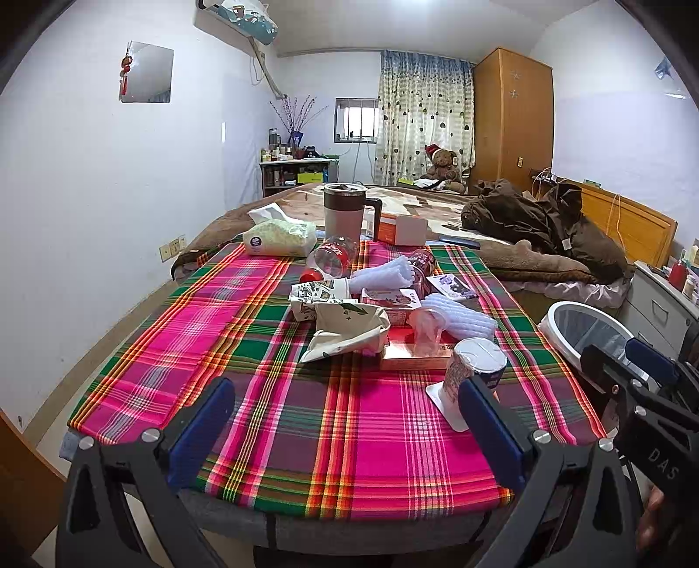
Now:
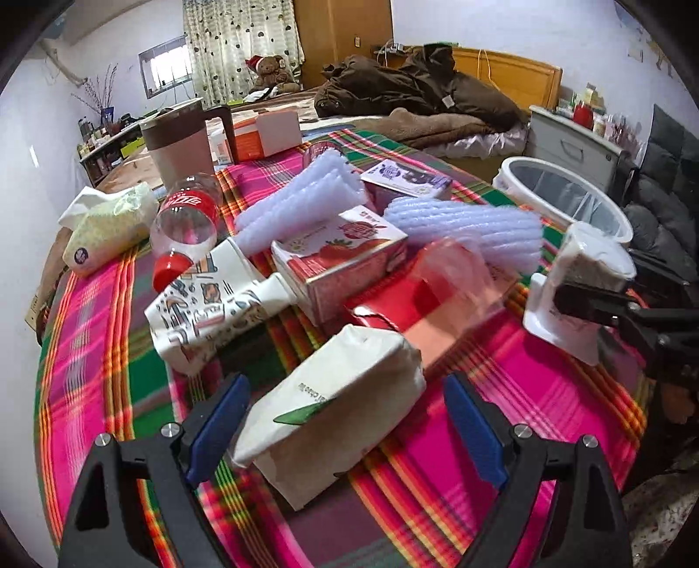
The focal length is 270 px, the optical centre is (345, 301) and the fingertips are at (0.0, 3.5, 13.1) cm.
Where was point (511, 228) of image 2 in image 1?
[470, 322]
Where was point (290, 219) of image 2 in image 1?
[373, 280]
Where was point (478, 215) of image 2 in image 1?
[462, 312]
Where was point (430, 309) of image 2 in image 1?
[410, 343]
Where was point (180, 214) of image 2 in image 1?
[328, 255]
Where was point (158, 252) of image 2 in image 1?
[308, 266]
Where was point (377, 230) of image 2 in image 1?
[411, 302]
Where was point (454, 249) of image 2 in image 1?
[427, 317]
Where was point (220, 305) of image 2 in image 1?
[327, 298]
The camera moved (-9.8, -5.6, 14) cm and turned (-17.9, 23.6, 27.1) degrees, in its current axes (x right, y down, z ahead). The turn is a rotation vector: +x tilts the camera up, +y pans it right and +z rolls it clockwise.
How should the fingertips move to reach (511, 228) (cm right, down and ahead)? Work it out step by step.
Match in image 1: (470, 322)
Lens distortion: large, but it has little effect on this depth
Without the rotation = (470, 322) rotated by (17.9, -23.6, -27.1) degrees = (333, 208)
Disparity in x = 333 − 511 = -178 px
Pixels from centre = 333 − 345 = -12 px
Depth = (focal length × move right − pixels from centre × move ahead) ÷ disparity = (270 × (-9.8) − (-12) × 14) ÷ (-178) = (-2646 − (-168)) ÷ (-178) = -2478 ÷ (-178) = 13.9 cm
Right of the camera ≈ 10.2 cm
Down from the camera ≈ -4.5 cm
From the fingertips = (right, down, depth) − fingertips = (10.2, -4.5, 13.9) − (0.0, 3.5, 13.1) = (10.2, -8.0, 0.8) cm
Between the fingers? no
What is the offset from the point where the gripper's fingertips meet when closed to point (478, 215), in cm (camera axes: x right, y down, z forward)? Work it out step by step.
Match in image 1: (462, 312)
Lens distortion: large, but it has little effect on this depth
Without the rotation = (462, 312) rotated by (17.9, -23.6, -27.1) degrees = (323, 202)
Disparity in x = 323 − 478 = -155 px
Pixels from centre = 323 − 345 = -22 px
Depth = (focal length × move right − pixels from centre × move ahead) ÷ disparity = (270 × (-9.8) − (-22) × 14) ÷ (-155) = (-2646 − (-308)) ÷ (-155) = -2338 ÷ (-155) = 15.1 cm
Right of the camera ≈ 8.5 cm
Down from the camera ≈ -5.5 cm
From the fingertips = (right, down, depth) − fingertips = (8.5, -5.5, 15.1) − (0.0, 3.5, 13.1) = (8.5, -9.0, 2.0) cm
Between the fingers? no
